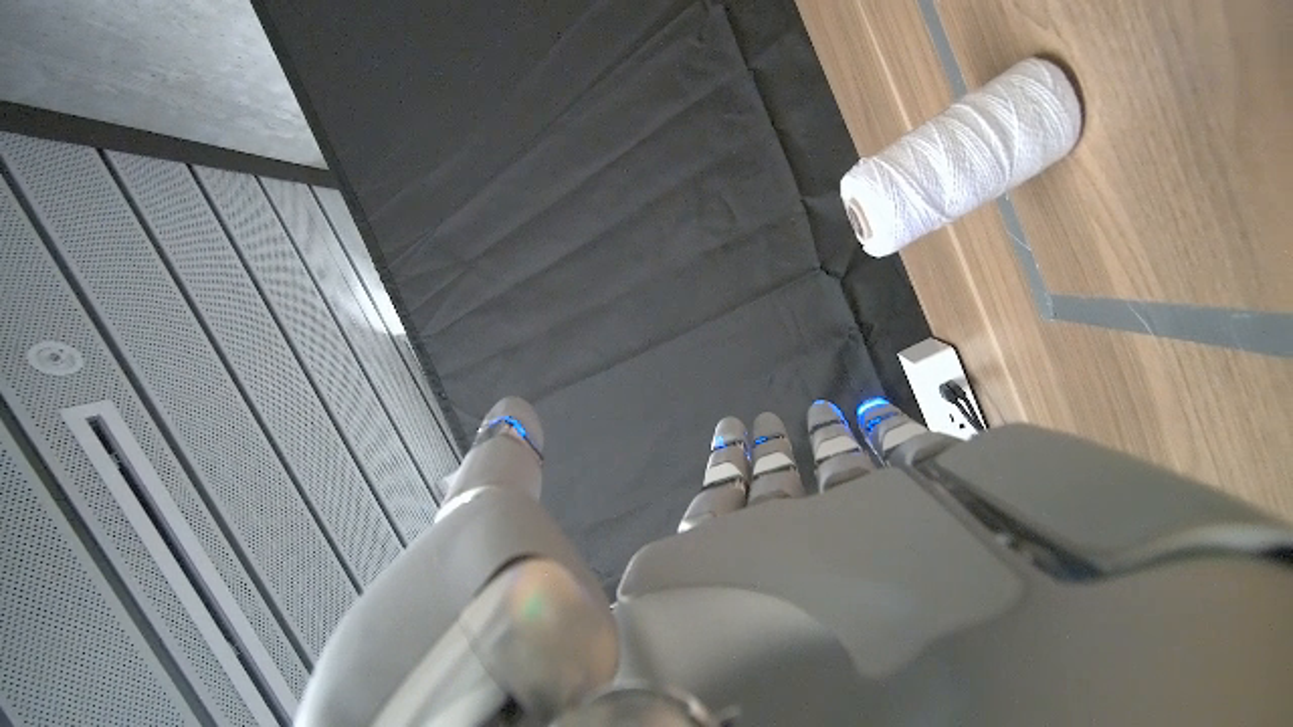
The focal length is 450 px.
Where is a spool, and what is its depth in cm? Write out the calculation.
Position in the image: (960, 150)
Endpoints: (938, 117), (989, 201)
Size in pixels = sqrt((989 - 938)**2 + (201 - 117)**2) = 98 px
True size ~ 4.8 cm
Depth = focal length * true size / size in pixels = 450 * 4.8 / 98 = 22.0 cm
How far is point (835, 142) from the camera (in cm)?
62.0
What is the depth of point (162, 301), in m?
1.191
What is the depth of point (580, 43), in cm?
70.5
